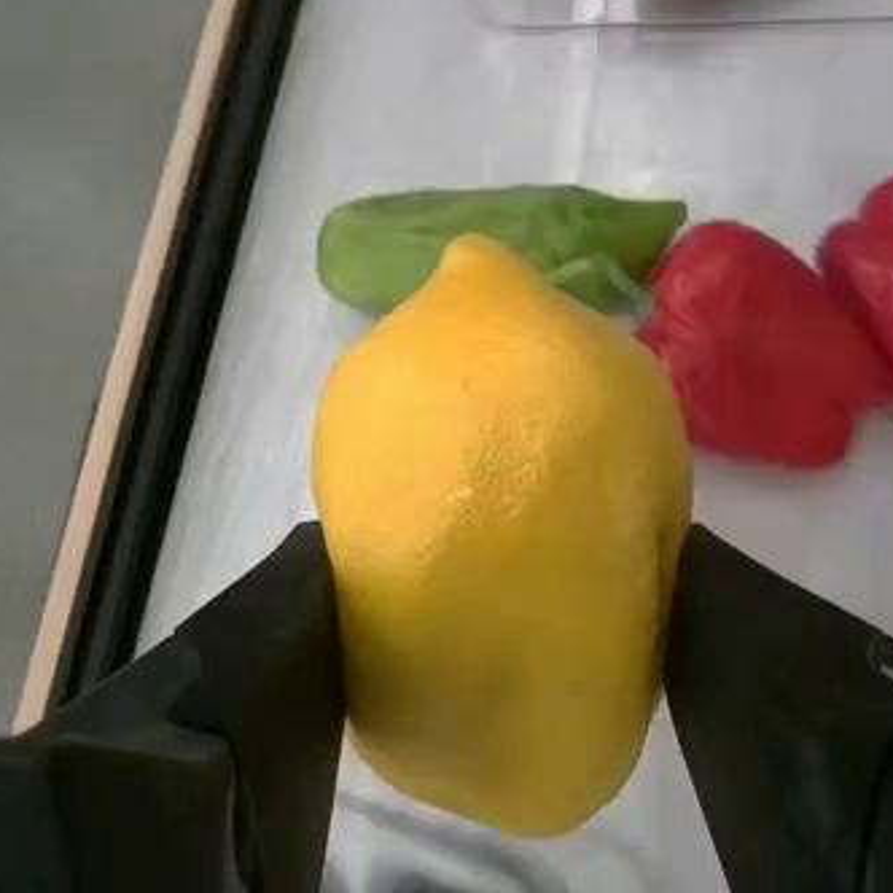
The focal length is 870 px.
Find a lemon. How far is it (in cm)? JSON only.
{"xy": [501, 450], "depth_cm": 8.6}
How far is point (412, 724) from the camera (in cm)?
9.5
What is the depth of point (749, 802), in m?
0.081
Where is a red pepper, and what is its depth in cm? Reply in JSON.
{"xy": [770, 356], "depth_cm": 24.3}
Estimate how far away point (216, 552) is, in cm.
34.0
